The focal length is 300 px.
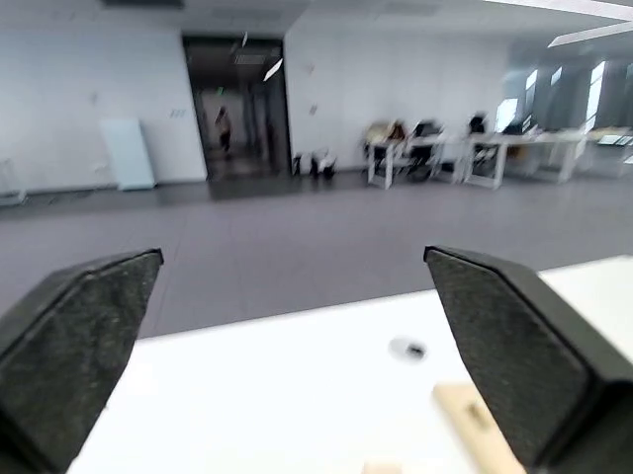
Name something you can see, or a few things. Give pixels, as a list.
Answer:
- doorway [231, 119]

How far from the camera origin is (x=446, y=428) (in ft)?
1.22

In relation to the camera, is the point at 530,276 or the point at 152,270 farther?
the point at 152,270

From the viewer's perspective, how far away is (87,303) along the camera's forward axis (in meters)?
0.07

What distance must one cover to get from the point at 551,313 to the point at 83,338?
0.305ft

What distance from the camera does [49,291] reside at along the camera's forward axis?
6.0cm

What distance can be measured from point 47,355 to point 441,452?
40.7 cm

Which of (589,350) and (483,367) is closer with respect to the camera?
(589,350)

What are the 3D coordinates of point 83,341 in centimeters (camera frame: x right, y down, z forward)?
(-4.9, 1.9, 6.4)

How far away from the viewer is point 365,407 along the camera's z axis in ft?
1.31

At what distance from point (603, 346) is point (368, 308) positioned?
0.57 metres

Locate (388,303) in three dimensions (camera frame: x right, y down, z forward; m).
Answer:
(0.152, 0.110, 0.619)

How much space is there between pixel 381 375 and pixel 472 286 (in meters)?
0.42

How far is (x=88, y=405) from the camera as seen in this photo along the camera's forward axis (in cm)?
6.5

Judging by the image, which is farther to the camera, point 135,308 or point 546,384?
point 135,308

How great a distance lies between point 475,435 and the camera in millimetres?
350

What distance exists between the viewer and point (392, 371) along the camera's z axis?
453 mm

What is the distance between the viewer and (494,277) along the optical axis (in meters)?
0.07
